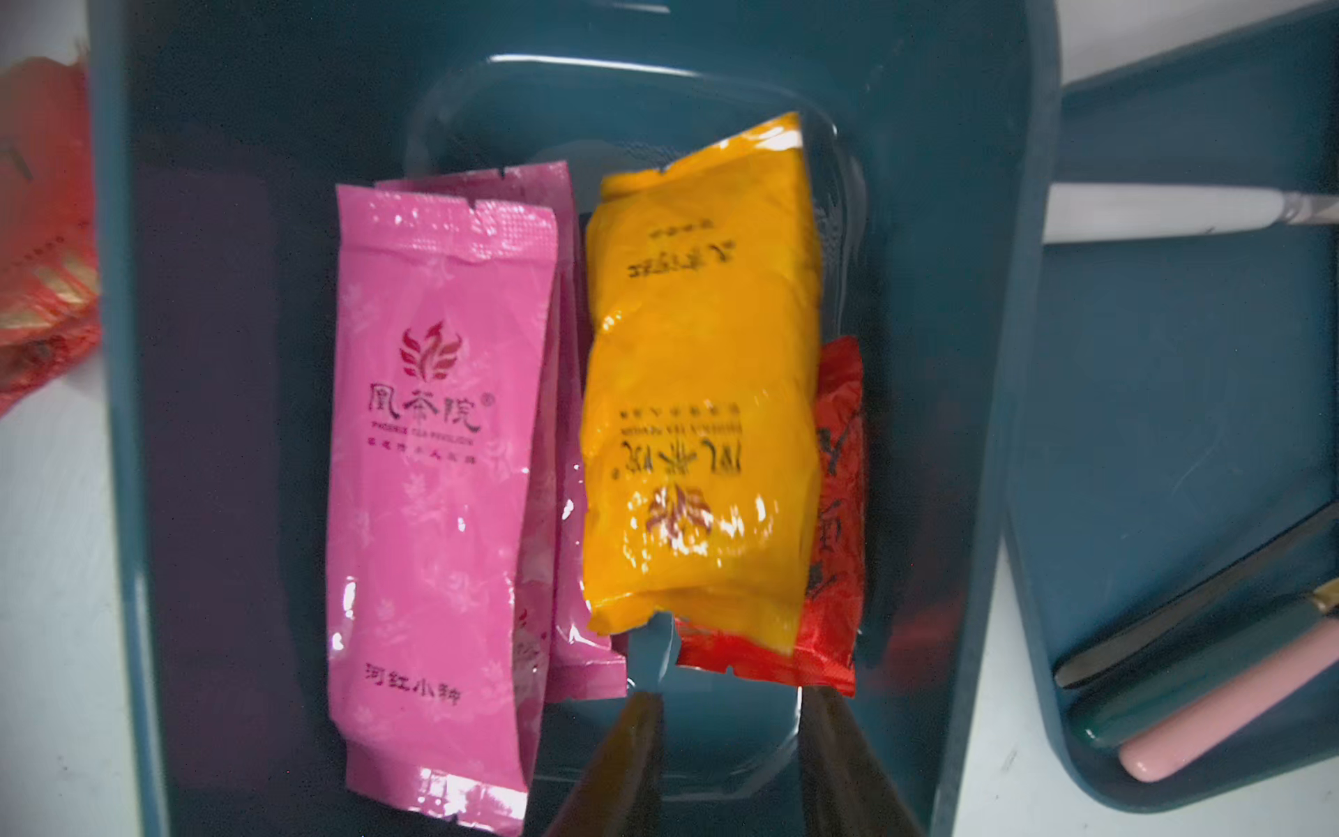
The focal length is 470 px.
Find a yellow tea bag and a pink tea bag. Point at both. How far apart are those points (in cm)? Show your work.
Yellow tea bag: pixel (699, 451), depth ≈ 10.1 cm
Pink tea bag: pixel (443, 455), depth ≈ 11.7 cm
Gap in the image plane ≈ 6.3 cm
Depth gap = 11.7 - 10.1 = 1.6 cm
Total distance = √(gap in the image plane² + depth gap²) = √(6.3² + 1.6²) = 6.5 cm
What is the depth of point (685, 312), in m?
0.11
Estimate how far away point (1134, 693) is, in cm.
16.6
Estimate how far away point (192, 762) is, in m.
0.10
